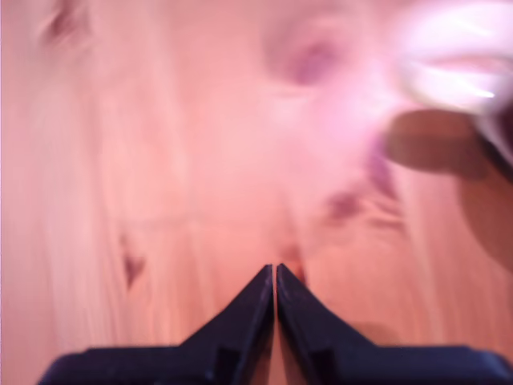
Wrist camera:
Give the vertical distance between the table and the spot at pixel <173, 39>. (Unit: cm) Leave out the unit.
0.0
